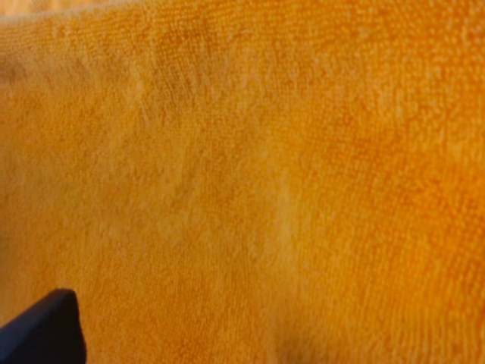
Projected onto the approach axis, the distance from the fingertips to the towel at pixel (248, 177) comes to 1.1 inches.
